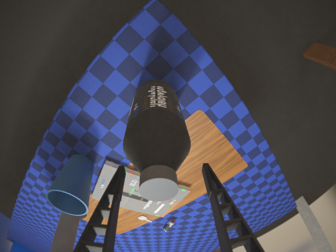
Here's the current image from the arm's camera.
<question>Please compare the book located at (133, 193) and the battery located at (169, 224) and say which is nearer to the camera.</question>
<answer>The book is in front.</answer>
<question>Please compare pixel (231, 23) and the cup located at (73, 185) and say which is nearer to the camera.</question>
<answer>The cup located at (73, 185) is in front.</answer>
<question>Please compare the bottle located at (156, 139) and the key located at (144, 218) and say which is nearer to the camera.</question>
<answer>The bottle is in front.</answer>
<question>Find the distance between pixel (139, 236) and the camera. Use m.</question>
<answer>Close to 0.542m.</answer>
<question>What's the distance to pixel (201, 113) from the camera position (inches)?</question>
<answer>Around 11.2in.</answer>
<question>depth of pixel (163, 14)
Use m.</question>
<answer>Maybe 0.198m.</answer>
